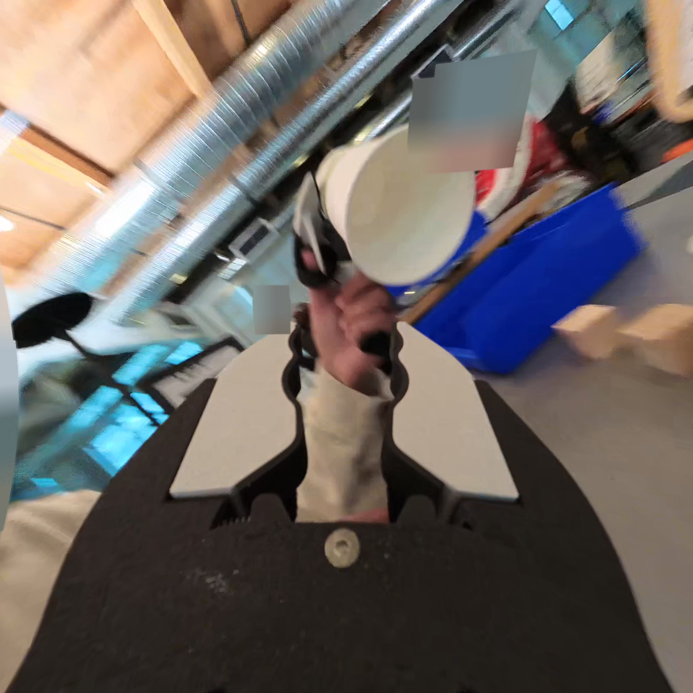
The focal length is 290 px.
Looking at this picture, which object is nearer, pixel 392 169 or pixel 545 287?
pixel 392 169

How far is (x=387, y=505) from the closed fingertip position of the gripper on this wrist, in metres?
0.304

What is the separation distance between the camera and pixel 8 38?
1699 millimetres

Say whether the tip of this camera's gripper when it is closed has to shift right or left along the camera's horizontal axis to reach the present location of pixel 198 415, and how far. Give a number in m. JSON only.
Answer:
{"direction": "left", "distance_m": 0.039}

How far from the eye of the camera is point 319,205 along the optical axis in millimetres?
245

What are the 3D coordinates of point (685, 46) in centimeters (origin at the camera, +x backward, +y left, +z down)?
(-30.6, -35.7, -31.6)

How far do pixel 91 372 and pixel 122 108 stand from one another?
2.833 meters

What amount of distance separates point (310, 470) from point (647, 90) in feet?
10.958

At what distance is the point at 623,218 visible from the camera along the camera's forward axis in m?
0.395

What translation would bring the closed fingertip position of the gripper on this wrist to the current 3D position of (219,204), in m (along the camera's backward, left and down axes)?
(-3.048, 1.396, -1.549)

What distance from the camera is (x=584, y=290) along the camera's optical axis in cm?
39.9

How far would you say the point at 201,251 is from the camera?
3506 millimetres

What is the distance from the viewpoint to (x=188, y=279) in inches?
182.98

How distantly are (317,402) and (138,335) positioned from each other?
161.74 inches

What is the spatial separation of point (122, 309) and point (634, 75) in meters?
5.347

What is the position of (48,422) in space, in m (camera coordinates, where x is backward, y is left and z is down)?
(-3.242, 3.327, 0.851)

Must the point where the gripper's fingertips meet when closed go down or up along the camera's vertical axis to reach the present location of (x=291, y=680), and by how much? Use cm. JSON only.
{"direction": "down", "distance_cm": 5.2}

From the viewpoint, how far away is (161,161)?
240.5cm

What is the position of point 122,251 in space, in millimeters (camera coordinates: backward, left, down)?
(-2736, 2104, -895)

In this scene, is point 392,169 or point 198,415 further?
point 392,169

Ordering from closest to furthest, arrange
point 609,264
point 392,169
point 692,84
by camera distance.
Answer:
point 392,169
point 692,84
point 609,264

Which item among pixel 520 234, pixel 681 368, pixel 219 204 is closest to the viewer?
pixel 681 368

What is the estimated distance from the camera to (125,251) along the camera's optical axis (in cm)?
274.6

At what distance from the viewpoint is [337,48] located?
262.8 cm

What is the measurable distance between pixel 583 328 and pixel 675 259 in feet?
0.565

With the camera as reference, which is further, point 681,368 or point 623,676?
point 681,368

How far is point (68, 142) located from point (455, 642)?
11.845 ft
